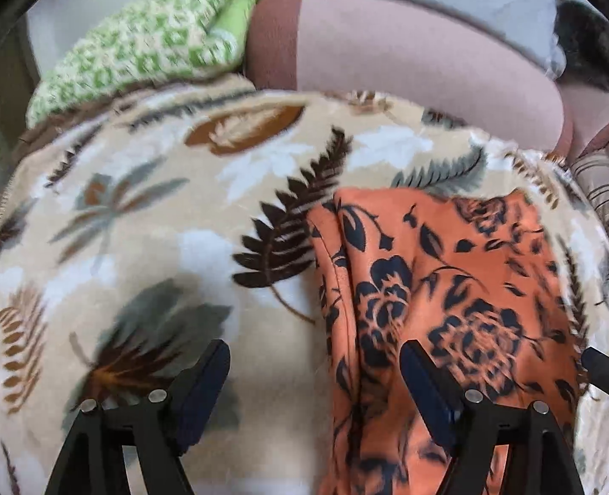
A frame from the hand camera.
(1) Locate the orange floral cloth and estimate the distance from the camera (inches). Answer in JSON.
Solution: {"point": [441, 279], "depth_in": 5.7}
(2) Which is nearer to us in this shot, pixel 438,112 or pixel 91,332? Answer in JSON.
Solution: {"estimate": "pixel 91,332"}
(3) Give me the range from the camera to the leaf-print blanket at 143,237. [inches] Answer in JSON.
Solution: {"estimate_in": 8.0}
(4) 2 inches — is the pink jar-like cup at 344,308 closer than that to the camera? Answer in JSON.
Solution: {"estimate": null}
